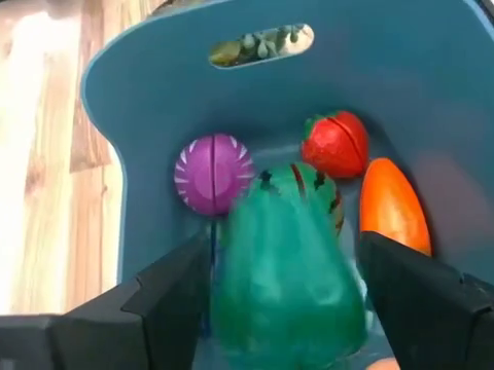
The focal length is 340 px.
Query: Does the end effector have to travel left to line up with the strawberry? Format: JSON
Result: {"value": false}
Query: How far is the fingertip position from the green pepper-like toy, in centimeters? Format: JSON
Result: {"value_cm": 4.3}
Query: How much approach distance remains between the fingertips and the strawberry, in centimeters? Format: JSON
Result: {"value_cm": 11.0}
